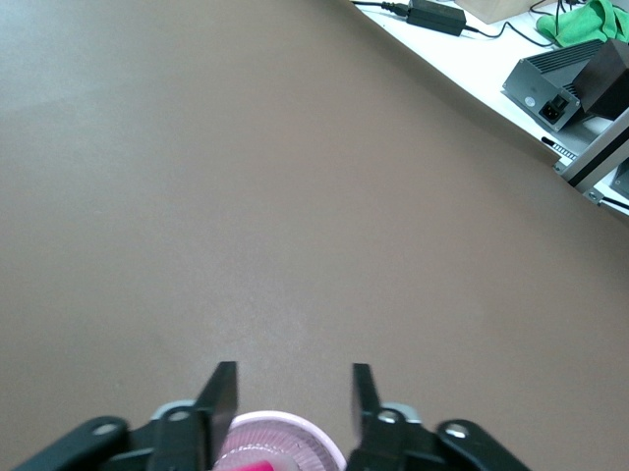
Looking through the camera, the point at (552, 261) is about 41 cm away.
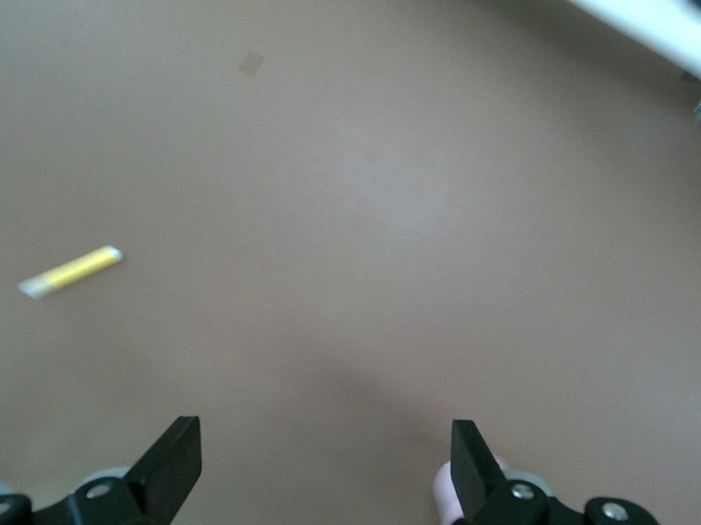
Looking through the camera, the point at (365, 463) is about 52 cm away.
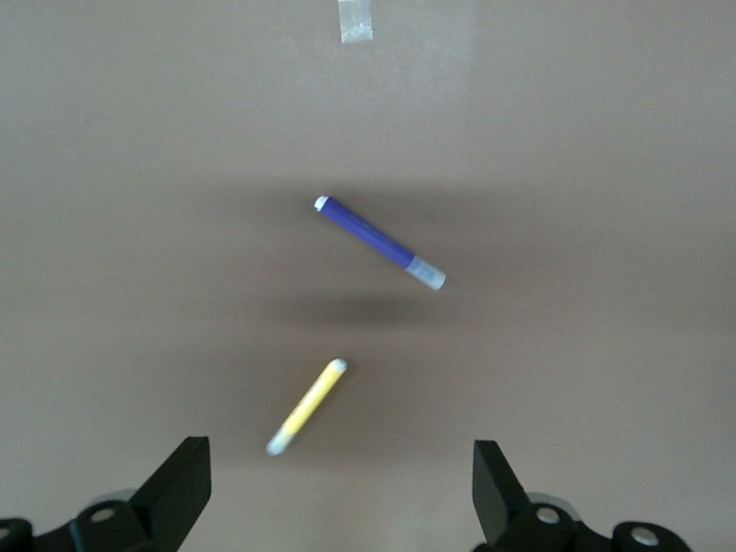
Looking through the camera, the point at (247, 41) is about 34 cm away.
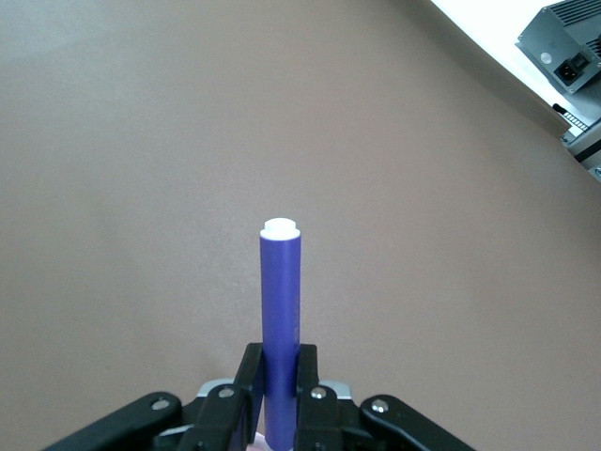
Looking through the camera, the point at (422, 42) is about 48 cm away.
